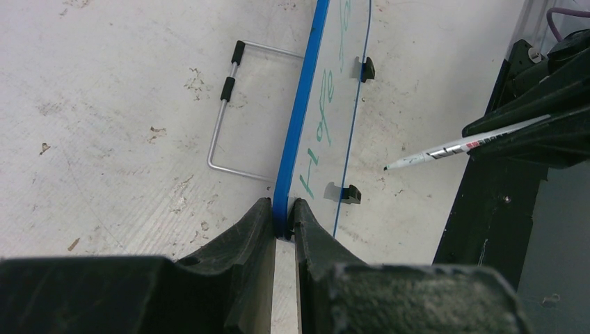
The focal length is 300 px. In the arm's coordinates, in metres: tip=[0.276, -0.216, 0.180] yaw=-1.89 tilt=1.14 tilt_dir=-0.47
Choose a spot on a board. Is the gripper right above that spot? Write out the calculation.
Board: at (314, 159)
Spot straight below the gripper: (283, 204)
Gap right in the image ≈ 0.020 m
Gap up in the image ≈ 0.027 m
Image right, in the arm's axes = (cos(yaw), sin(yaw)) = (cos(-1.89), sin(-1.89)) = (-0.314, -0.949)
Image up, in the arm's axes = (-sin(yaw), cos(yaw)) = (0.949, -0.314)
Move = gap right × image right + gap up × image up = 0.020 × (-0.314, -0.949) + 0.027 × (0.949, -0.314) = (0.019, -0.027) m
Goal = tip + move = (0.276, -0.216) + (0.019, -0.027) = (0.295, -0.243) m
Distance to move = √(0.019² + (-0.027)²) = 0.033 m
Lined up (within 0.02 m)? 0.033 ≥ 0.02, so no
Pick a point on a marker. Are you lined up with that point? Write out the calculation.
Marker: at (461, 145)
Spot straight below the gripper: (283, 204)
Gap right in the image ≈ 0.153 m
Gap up in the image ≈ 0.056 m
Image right, in the arm's axes = (cos(yaw), sin(yaw)) = (cos(-1.89), sin(-1.89)) = (-0.314, -0.949)
Image up, in the arm's axes = (-sin(yaw), cos(yaw)) = (0.949, -0.314)
Move = gap right × image right + gap up × image up = 0.153 × (-0.314, -0.949) + 0.056 × (0.949, -0.314) = (0.005, -0.163) m
Goal = tip + move = (0.276, -0.216) + (0.005, -0.163) = (0.281, -0.379) m
Distance to move = √(0.005² + (-0.163)²) = 0.163 m
Lined up (within 0.02 m)? 0.163 ≥ 0.02, so no
